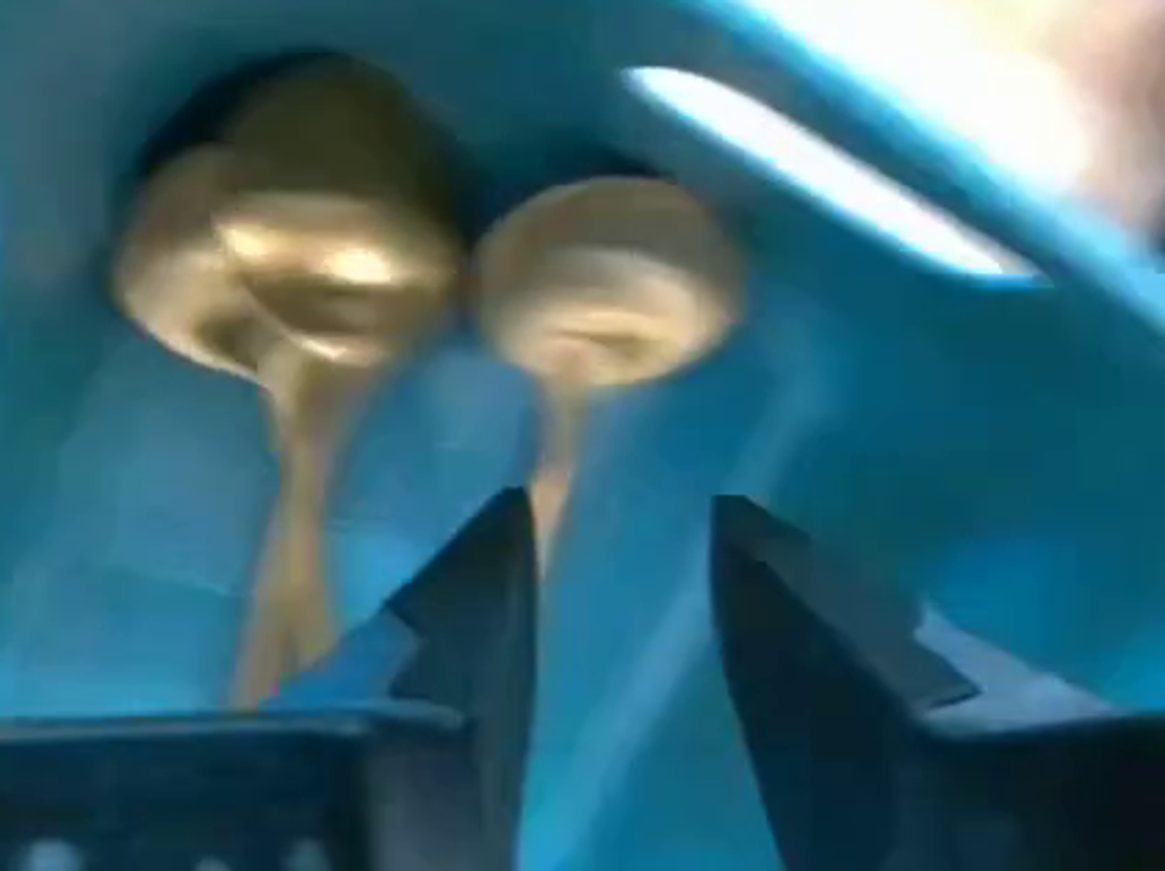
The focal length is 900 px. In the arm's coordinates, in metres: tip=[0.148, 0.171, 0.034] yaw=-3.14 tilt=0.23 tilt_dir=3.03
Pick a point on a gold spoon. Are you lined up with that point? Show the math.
Gold spoon: pixel (289, 250)
Where the gripper would land: (567, 391)
Gap right in the picture ≈ -0.040 m
Gap up in the picture ≈ 0.032 m
Picture right, in the arm's axes = (cos(yaw), sin(yaw)) = (cos(-3.14), sin(-3.14)) = (-1.000, -0.002)
Picture up, in the arm's axes = (-sin(yaw), cos(yaw)) = (0.002, -1.000)
Move = gap right × picture right + gap up × picture up = -0.040 × (-1.000, -0.002) + 0.032 × (0.002, -1.000) = (0.040, -0.032) m
Goal = tip + move = (0.148, 0.171) + (0.040, -0.032) = (0.188, 0.139) m
Length of the move = √(0.040² + (-0.032)²) = 0.051 m
Lined up (within 0.02 m)? 0.051 ≥ 0.02, so no
